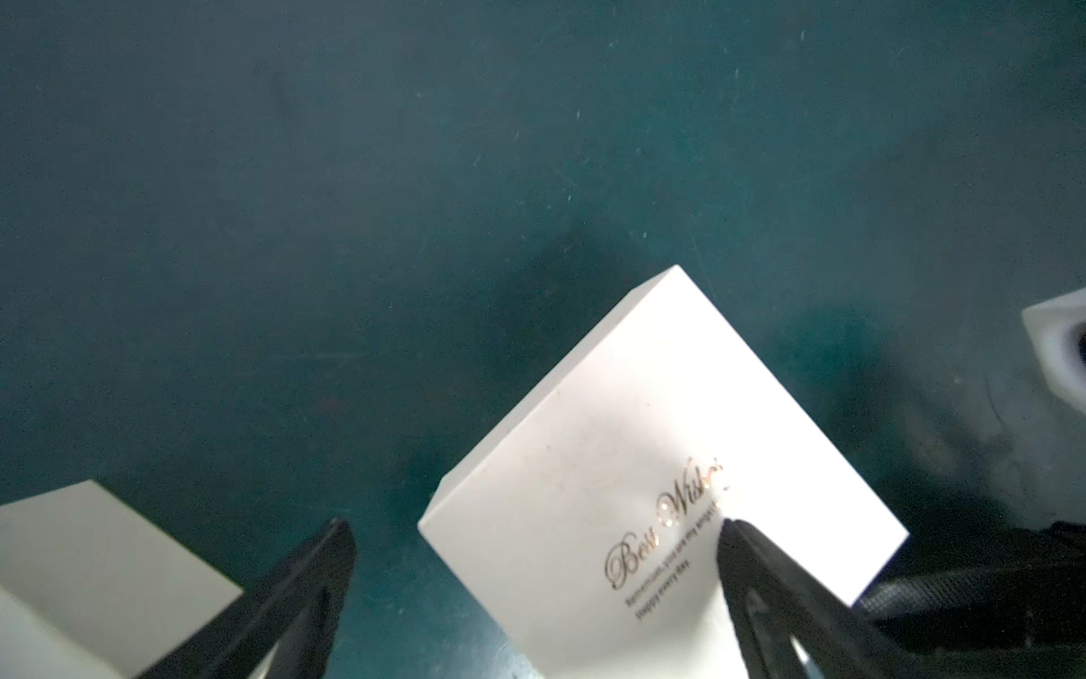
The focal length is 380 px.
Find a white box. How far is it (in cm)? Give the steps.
Location: (662, 416)
Edges: (513, 643), (794, 401)
Size in pixels = sqrt((794 - 513)^2 + (643 - 401)^2) = 371 px
Real size ≈ 8.8 cm
Depth = focal length * real size / size in pixels = 380 * 8.8 / 371 = 9.0 cm
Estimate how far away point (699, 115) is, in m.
0.14
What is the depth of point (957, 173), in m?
0.14
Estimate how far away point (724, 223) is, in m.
0.14
